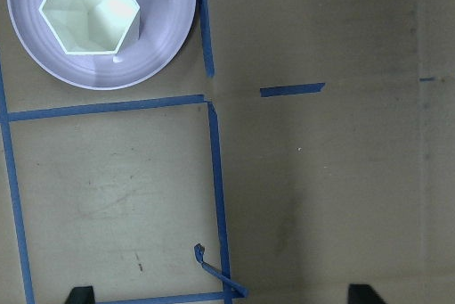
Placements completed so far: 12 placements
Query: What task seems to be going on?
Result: The robot seems to be placing a container on a plate, or picking it up from there.
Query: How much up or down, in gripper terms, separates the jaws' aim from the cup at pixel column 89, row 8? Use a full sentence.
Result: In the tool frame, the up-or-down offset from the tool line to the cup at pixel column 89, row 8 is 0.172 m up.
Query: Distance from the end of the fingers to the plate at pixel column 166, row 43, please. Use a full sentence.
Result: The plate at pixel column 166, row 43 lies roughly 0.338 m from the fingertips.
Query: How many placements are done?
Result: So far, 12 placements have been completed.
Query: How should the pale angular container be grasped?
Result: Gently, by its rim or sides.
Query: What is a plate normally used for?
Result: It is normally used for holding or serving food.
